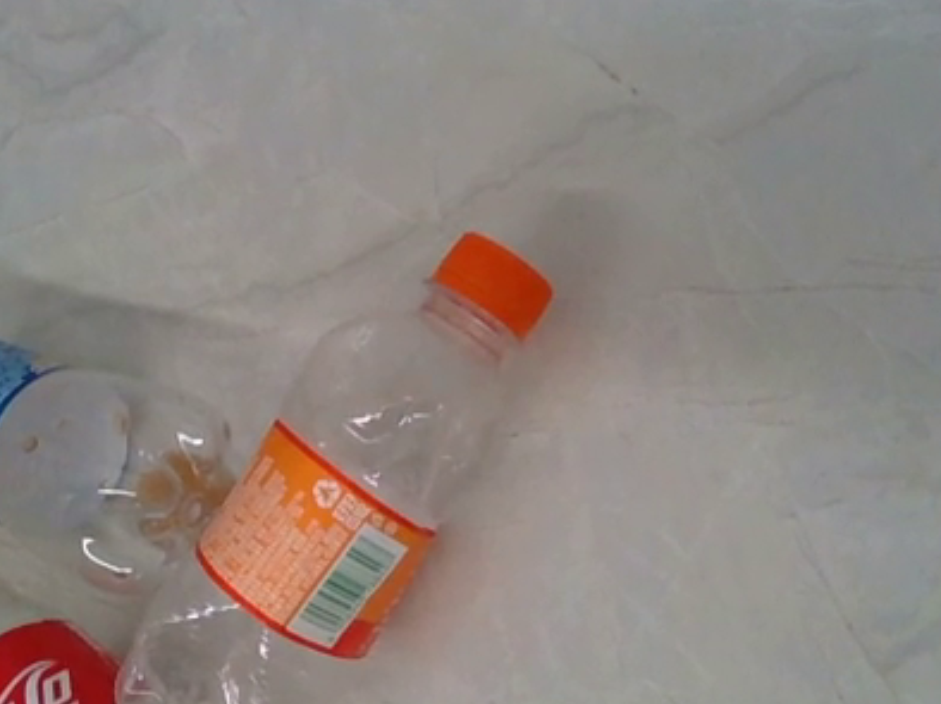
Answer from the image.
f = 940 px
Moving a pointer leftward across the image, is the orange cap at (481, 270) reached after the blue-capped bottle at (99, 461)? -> no
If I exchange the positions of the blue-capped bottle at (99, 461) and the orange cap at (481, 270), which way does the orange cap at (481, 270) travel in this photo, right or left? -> left
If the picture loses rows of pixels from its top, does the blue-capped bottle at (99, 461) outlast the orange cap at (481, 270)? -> yes
